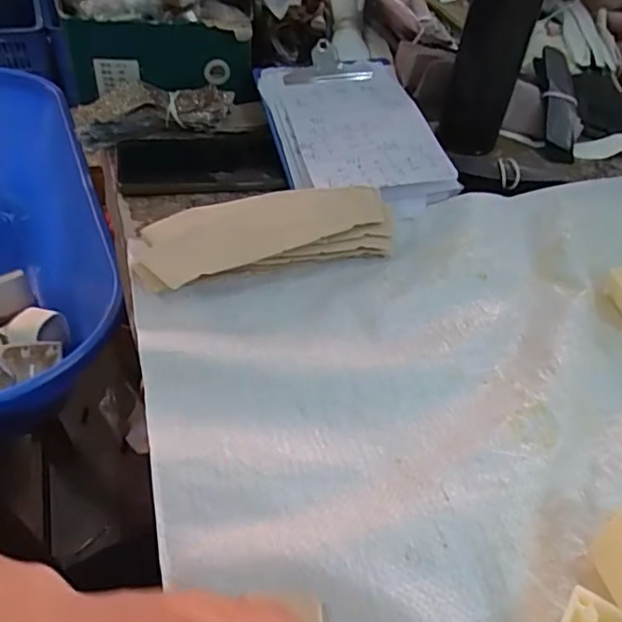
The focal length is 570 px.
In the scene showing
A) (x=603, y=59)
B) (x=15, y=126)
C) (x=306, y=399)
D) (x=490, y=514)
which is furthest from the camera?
(x=15, y=126)

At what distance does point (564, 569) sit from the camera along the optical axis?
0.301 m

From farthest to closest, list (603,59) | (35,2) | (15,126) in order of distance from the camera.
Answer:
(35,2) > (15,126) > (603,59)

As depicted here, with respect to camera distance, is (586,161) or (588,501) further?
(586,161)

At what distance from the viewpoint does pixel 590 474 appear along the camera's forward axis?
0.339 m

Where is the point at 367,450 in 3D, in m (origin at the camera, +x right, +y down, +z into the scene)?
(0.034, 0.083, 0.340)

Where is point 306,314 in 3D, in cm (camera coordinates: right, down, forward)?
(-0.3, 0.3, 41.0)

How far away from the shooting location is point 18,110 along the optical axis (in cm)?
79.2

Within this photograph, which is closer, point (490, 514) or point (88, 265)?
point (490, 514)

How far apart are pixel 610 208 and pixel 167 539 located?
46.9 cm

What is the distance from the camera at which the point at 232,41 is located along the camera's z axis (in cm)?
55.7

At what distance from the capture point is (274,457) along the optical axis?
324mm

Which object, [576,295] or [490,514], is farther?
[576,295]

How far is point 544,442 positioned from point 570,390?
51 millimetres

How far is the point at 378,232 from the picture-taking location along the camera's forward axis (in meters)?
0.451

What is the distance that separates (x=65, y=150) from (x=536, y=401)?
70.5cm

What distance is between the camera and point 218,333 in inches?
15.26

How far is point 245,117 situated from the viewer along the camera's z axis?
573 millimetres

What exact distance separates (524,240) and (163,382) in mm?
322

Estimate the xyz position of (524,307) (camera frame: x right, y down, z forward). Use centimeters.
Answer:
(16.6, -0.3, 43.8)

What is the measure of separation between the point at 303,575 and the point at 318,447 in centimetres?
7.7

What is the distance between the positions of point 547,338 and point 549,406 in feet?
0.220

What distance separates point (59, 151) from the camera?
796mm
